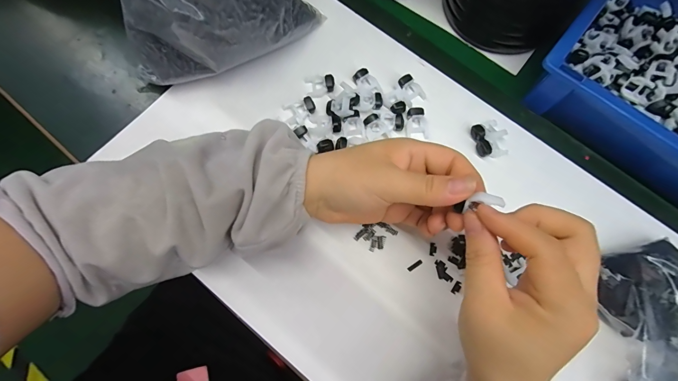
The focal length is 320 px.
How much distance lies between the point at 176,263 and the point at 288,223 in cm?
10.7

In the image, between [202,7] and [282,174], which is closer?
[282,174]

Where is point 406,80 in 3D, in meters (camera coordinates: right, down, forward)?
(0.067, -0.111, 0.321)

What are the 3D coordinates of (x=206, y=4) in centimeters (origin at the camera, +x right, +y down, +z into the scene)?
(-10.9, -15.3, 26.2)

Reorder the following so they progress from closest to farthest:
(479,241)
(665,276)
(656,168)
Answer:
(479,241), (665,276), (656,168)

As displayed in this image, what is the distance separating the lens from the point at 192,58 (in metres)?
0.290

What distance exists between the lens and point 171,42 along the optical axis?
274 mm

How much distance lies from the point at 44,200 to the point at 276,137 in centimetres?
15.7

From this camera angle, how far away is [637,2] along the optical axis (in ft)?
1.182

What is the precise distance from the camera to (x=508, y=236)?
183 millimetres

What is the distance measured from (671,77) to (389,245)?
1.063 feet

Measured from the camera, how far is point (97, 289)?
0.239m

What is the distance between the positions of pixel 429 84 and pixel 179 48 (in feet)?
0.791

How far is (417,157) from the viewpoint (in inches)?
8.95

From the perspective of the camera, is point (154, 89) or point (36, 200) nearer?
point (36, 200)

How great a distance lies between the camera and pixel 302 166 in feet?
0.745

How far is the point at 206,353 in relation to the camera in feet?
1.369

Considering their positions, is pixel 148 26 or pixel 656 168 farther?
pixel 656 168

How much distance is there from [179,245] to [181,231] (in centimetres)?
1.1

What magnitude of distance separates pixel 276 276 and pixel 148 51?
229mm

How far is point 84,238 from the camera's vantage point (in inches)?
8.31

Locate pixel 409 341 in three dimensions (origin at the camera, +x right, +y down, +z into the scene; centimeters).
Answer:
(6.0, 12.8, 27.0)

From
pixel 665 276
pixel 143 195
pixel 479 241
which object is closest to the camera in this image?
pixel 479 241
